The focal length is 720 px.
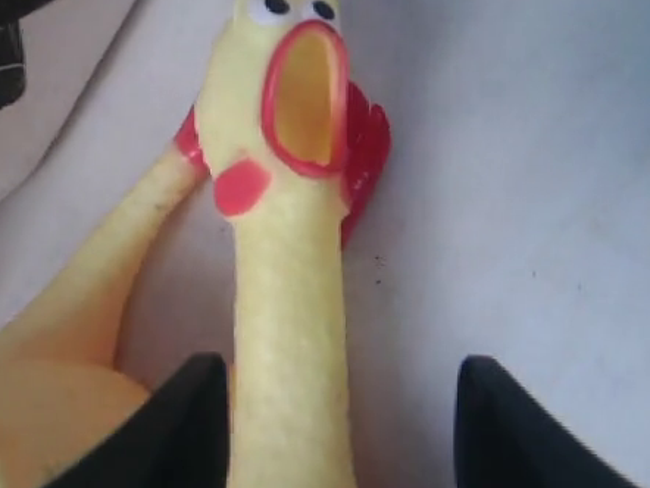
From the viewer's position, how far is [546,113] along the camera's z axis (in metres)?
0.195

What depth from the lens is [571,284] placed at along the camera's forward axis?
0.616 ft

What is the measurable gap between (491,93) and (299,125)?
0.068 meters

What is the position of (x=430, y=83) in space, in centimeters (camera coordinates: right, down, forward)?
(3.0, -4.6, 20.5)

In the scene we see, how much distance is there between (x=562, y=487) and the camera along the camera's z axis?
80mm

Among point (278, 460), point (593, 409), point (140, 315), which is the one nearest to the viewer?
point (278, 460)

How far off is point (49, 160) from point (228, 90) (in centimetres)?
10.1

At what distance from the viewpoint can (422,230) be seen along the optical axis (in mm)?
201

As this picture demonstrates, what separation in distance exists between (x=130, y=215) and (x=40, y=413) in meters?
0.064

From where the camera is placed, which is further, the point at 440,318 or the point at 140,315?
the point at 140,315

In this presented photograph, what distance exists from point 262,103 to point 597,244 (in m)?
0.094

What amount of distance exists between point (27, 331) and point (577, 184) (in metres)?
0.148

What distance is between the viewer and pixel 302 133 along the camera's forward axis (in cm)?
16.0

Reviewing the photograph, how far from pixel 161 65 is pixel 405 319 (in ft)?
0.371

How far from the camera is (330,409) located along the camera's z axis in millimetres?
163

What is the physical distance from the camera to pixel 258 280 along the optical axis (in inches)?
6.48

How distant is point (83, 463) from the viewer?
84 mm

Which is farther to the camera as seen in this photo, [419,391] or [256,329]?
[419,391]

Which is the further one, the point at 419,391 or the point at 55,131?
the point at 55,131

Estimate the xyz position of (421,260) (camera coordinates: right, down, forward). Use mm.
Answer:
(27, 5, 200)

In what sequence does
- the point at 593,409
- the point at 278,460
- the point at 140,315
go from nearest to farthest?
the point at 278,460 → the point at 593,409 → the point at 140,315

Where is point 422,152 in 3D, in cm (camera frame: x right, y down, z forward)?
(2.8, -2.6, 20.4)

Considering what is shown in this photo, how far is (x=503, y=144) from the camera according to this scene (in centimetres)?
19.7
